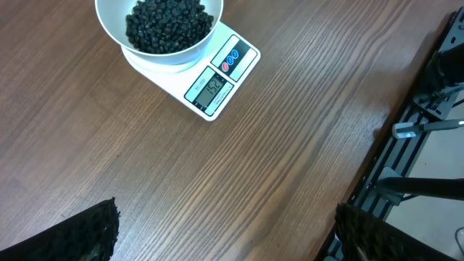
[request] The gripper tips — how far from the white scale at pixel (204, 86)? Report lengths in millimetres. A rough figure will do.
[reply] 307 mm
[request] I'd like the distance from the camera to the bowl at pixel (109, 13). Report lengths in millimetres. A rough figure will do.
[reply] 320 mm
[request] Left or right: which way must the jaws travel to line up with the bowl?
[reply] left
